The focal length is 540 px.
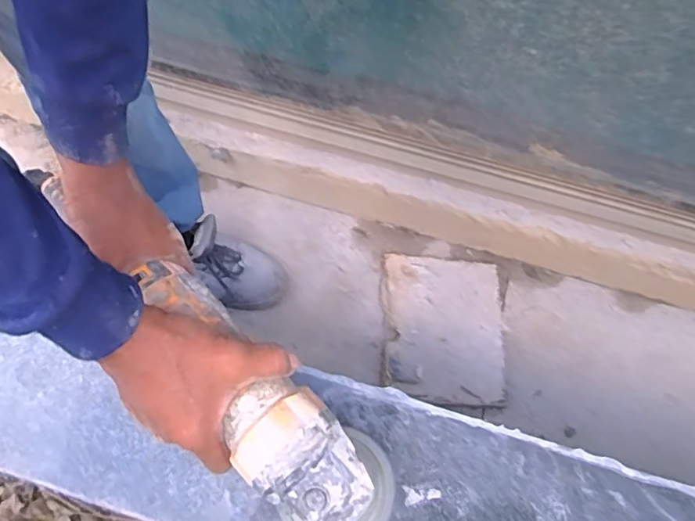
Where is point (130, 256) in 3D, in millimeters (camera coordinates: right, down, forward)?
(-161, -3, 403)

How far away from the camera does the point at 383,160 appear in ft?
2.98

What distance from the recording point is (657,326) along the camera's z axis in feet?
3.01

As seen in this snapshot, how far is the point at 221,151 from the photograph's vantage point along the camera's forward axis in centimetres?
94.5

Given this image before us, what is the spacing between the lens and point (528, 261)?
0.94 m

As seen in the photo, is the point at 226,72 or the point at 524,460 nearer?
the point at 524,460

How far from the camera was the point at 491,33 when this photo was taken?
2.122 feet

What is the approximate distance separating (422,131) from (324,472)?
581mm

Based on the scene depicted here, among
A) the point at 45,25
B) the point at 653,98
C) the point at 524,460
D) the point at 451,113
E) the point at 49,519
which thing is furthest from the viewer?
the point at 451,113

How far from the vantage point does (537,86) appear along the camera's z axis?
0.69 m

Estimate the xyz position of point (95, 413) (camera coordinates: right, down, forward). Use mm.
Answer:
(-210, 127, 453)

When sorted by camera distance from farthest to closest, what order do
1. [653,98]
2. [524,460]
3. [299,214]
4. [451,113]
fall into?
[299,214] > [451,113] > [653,98] > [524,460]

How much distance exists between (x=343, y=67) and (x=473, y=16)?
196 millimetres

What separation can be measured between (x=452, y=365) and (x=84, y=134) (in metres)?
0.64

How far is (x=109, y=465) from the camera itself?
43.5 centimetres

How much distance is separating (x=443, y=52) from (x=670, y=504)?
540 millimetres

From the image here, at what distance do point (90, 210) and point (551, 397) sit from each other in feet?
2.37

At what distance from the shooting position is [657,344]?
0.90 meters

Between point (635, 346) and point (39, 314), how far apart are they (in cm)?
89.1

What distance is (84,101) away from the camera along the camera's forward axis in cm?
34.2

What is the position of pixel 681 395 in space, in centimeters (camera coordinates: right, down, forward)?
(52.7, 21.3, 85.7)

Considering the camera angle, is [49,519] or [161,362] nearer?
[161,362]

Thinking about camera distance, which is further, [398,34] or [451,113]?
[451,113]
